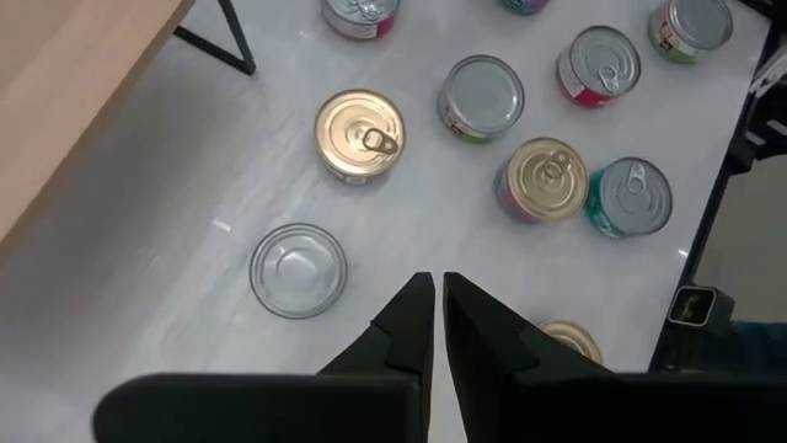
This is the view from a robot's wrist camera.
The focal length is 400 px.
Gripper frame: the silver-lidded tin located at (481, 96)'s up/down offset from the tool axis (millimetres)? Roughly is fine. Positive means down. -40
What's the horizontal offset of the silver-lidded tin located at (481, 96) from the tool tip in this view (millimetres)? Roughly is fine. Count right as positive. +76
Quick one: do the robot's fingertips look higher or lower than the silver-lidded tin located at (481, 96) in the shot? lower
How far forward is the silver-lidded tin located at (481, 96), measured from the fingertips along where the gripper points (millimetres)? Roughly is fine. 337
